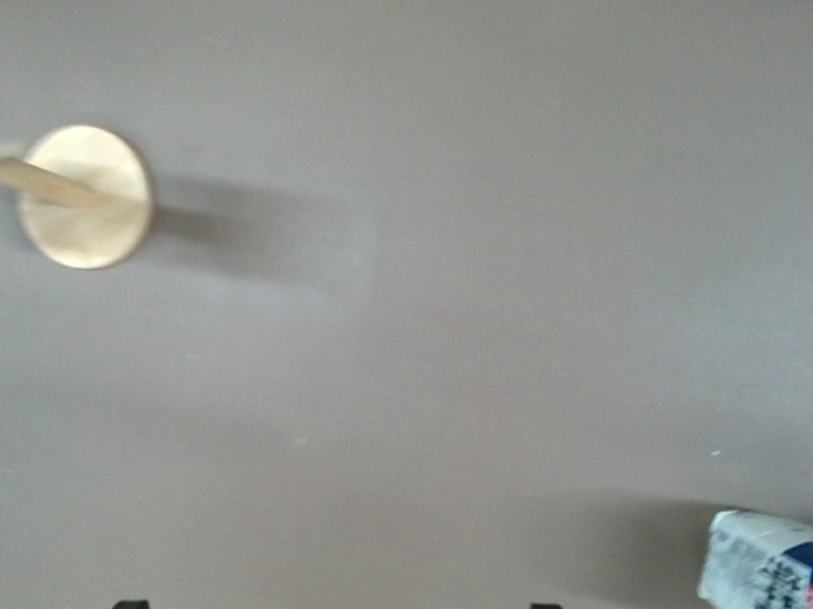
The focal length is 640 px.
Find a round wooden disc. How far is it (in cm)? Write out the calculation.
Location: (83, 236)
Opposite edges: (85, 126), (85, 268)
Size in the image = 268 - 126 = 142 px
Actual size ≈ 12.3 cm
Distance = focal length × actual size / size in the image = 640 × 12.3 / 142 = 55.4 cm
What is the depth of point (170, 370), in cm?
58.0
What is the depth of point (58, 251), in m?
0.575
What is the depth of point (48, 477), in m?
0.612
